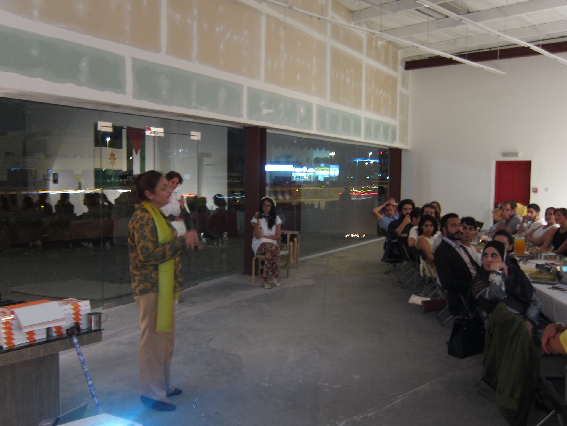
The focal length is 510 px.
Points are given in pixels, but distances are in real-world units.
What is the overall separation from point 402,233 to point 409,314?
210 centimetres

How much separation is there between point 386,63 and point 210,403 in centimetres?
1157

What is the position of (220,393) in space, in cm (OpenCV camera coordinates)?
(-49, 139, 390)

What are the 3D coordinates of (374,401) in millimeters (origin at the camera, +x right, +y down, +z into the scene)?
(684, 1412, 3799)

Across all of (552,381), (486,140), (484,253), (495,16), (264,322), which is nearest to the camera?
(552,381)

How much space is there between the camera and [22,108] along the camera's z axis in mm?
5240

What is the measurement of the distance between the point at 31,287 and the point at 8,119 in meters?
1.79

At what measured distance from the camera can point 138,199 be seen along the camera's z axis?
3573 millimetres

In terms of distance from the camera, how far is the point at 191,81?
696 centimetres

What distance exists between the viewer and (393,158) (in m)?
14.8

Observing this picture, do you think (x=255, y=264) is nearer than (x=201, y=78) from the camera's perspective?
No

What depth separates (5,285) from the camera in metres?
5.22

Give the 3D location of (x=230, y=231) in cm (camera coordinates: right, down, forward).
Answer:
(-90, 31, 854)

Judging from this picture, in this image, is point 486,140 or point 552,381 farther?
point 486,140

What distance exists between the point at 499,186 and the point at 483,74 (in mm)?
3043

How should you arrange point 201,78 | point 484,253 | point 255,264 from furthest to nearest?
1. point 255,264
2. point 201,78
3. point 484,253

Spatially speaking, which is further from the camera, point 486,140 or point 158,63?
point 486,140

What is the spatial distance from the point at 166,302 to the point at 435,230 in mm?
4544

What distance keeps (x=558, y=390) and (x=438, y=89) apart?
12731 millimetres

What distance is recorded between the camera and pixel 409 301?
265 inches

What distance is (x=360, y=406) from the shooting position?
3.70 metres

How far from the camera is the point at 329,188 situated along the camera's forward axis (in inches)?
452

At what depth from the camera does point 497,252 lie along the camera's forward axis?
4163 millimetres
